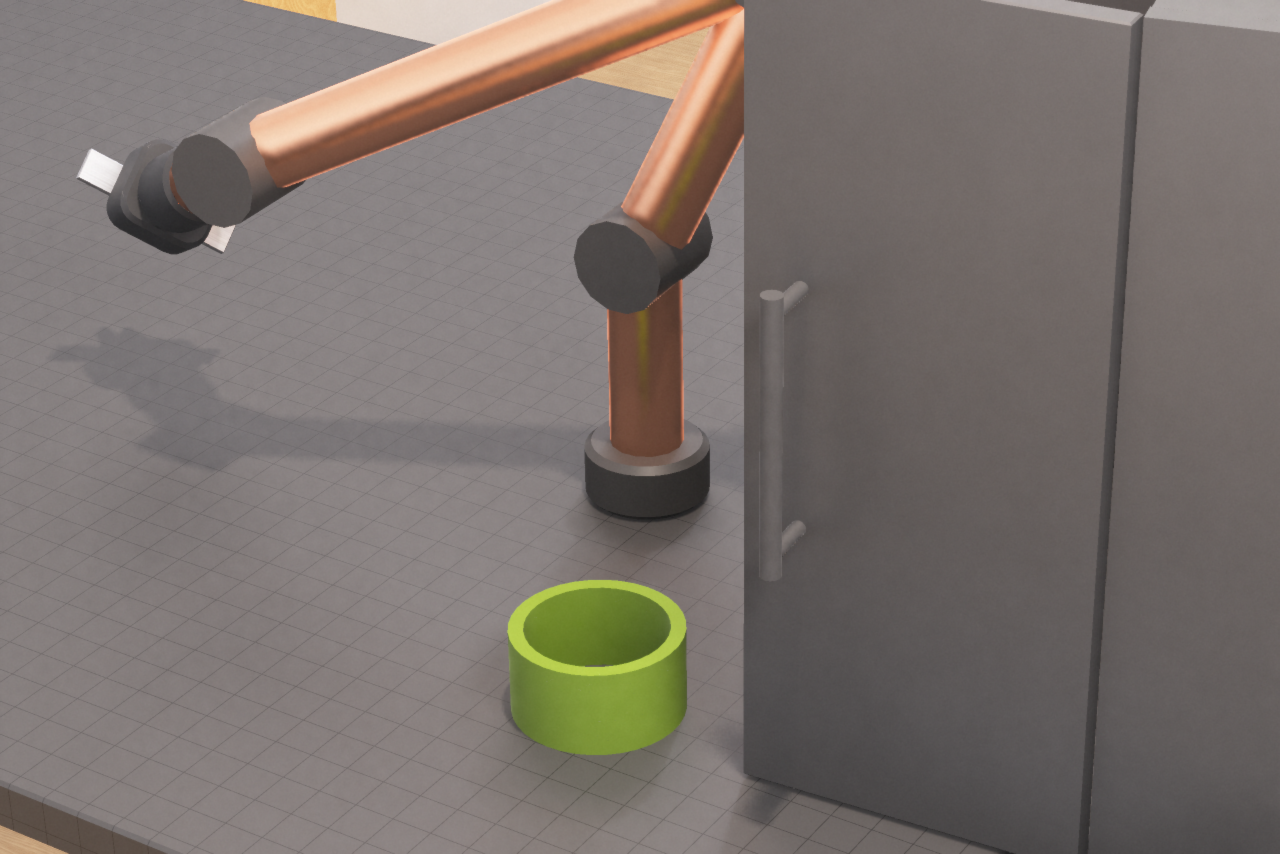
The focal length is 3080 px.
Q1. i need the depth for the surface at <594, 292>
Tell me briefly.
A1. Roughly 1.72m.

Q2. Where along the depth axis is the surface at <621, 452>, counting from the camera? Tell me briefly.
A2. I'd estimate 1.77m.

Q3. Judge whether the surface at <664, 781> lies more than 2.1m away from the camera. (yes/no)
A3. No

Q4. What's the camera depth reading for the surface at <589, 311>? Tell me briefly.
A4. Its depth is about 2.01m.

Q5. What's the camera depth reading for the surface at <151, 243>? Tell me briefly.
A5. 1.85m from the camera.

